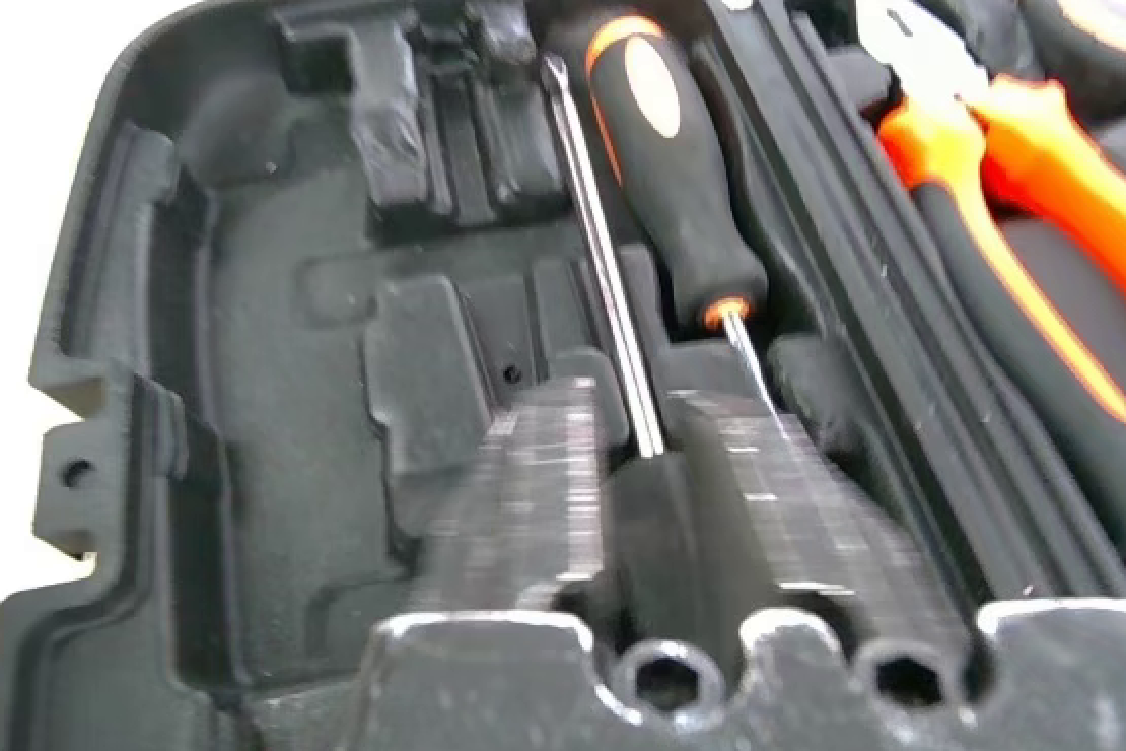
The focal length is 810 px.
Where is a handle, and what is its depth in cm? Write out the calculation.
Pixel: (654, 116)
Opposite edges: (624, 187), (722, 154)
Apparent span = √((722 - 624)² + (187 - 154)²) = 103 px
True span ≈ 2.1 cm
Distance = focal length · true span / apparent span = 810 · 2.1 / 103 = 16.5 cm
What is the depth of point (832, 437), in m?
0.137
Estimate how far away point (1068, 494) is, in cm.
12.3
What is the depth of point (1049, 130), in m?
0.168
